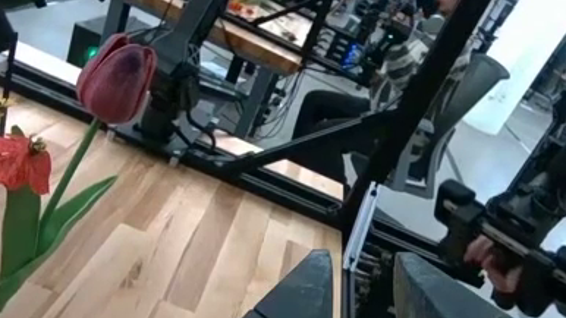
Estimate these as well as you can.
Compute the distance from the fingertips to the dark pink bud. Use centimeters. 21.0 centimetres
